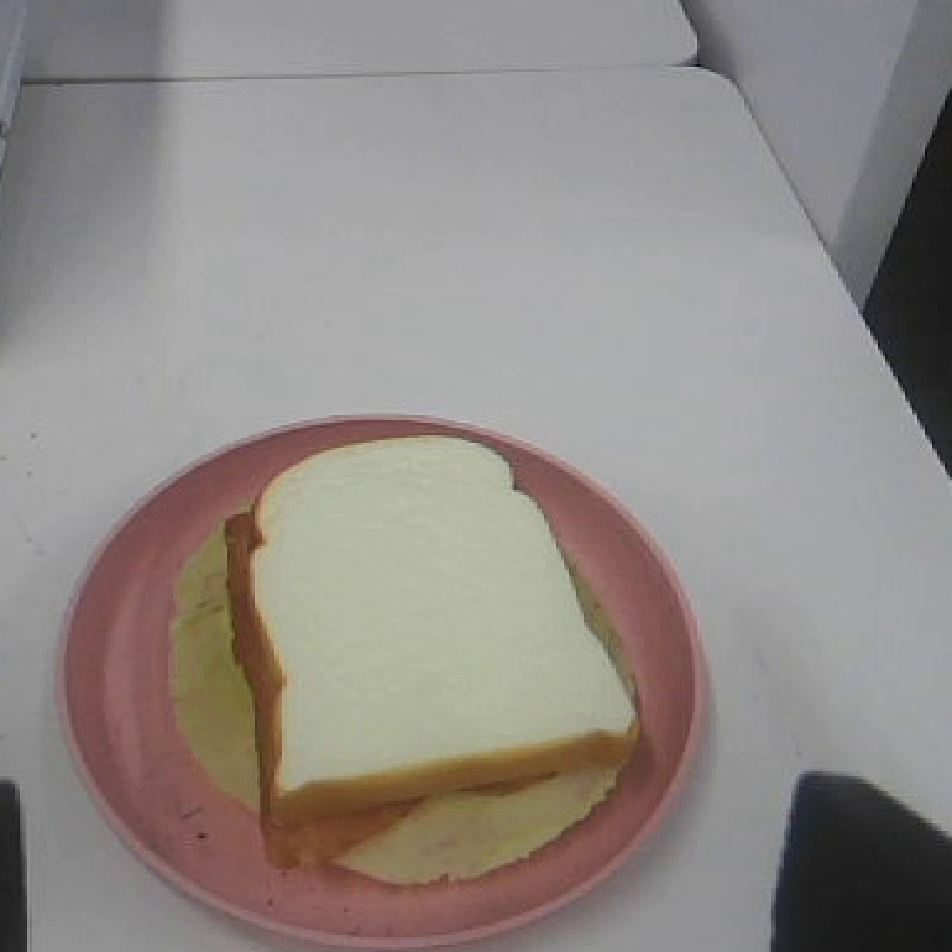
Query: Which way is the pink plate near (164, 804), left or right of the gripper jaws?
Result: Left
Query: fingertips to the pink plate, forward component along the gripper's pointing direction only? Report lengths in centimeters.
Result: About 22.9 cm
